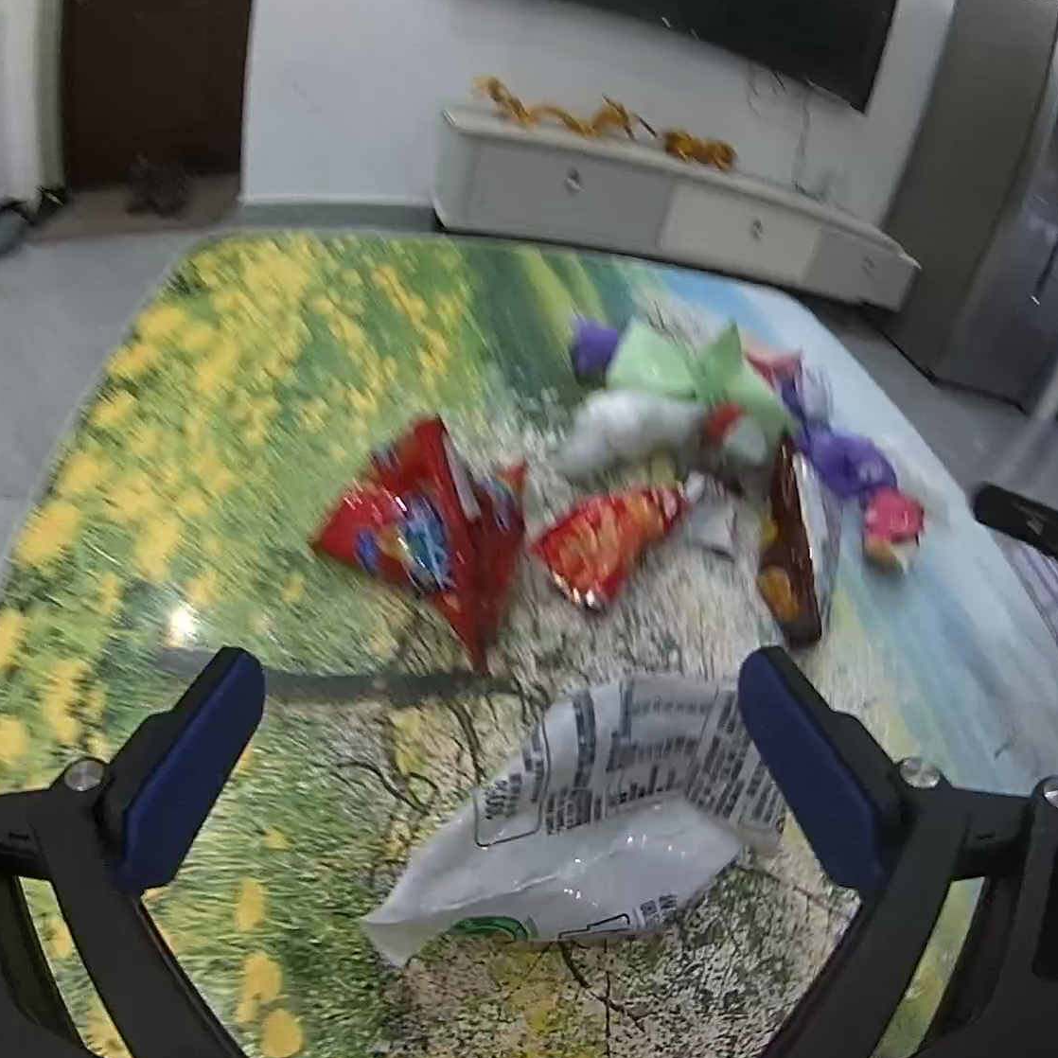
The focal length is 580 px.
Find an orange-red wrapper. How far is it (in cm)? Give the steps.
Pixel: (606, 541)
Edge pixels: (582, 498), (643, 559)
Size in the image = √((643 - 582)² + (559 - 498)²) = 86 px
Real size ≈ 3.5 cm
Depth = focal length × real size / size in the image = 580 × 3.5 / 86 = 23.6 cm
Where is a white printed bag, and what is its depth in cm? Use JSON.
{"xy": [606, 819], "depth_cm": 13.3}
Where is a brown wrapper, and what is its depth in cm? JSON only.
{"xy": [795, 545], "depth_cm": 23.0}
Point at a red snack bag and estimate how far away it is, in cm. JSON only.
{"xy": [424, 525], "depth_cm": 20.1}
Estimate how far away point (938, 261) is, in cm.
167.5
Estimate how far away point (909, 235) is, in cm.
179.3
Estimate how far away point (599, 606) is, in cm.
21.0
